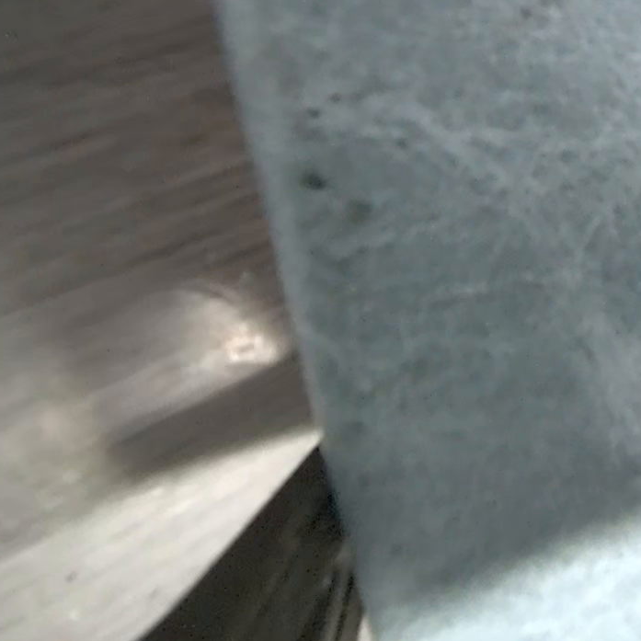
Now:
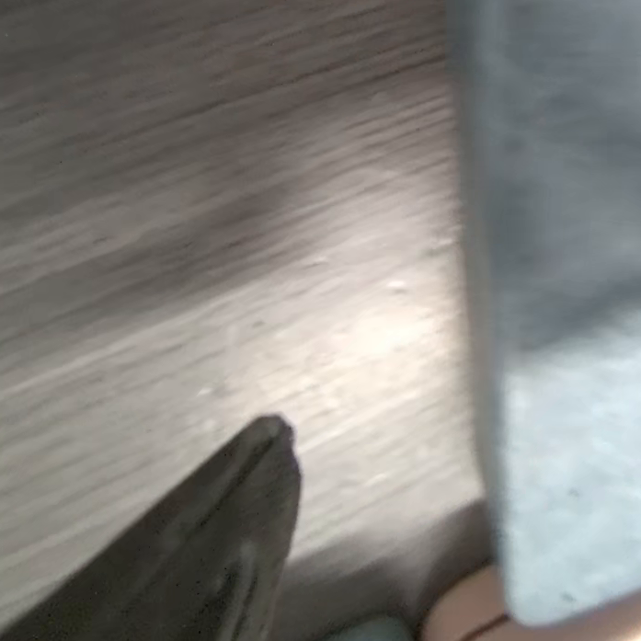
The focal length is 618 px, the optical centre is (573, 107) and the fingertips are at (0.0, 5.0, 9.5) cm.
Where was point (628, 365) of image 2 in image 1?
[556, 623]
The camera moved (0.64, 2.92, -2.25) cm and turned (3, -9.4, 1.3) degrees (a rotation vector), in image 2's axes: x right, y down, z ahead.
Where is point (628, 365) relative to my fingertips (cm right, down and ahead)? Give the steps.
Match in image 1: (556, 623)
Lens distortion: small
With the camera's turn undone = (556, 623) rotated by (-3, 9.4, -1.3) degrees = (672, 686)
Parallax in y = 686 − 365 = 321 px
Pixels from centre = 686 − 107 = 579 px
Depth = (focal length × move down − pixels from centre × move ahead) / parallax = (618 × 2.92 − 579 × (-2.25)) / 321 = (1804.56 − (-1302.75)) / 321 = 3107.31 / 321 = 9.7 cm
Right of the camera ≈ 0.9 cm
Down from the camera ≈ 3.8 cm
From the fingertips = (right, down, depth) − fingertips = (0.9, 3.8, 9.7) − (0.0, 5.0, 9.5) = (0.9, -1.2, 0.2) cm
If I closed now, would that point be between the fingertips? maybe
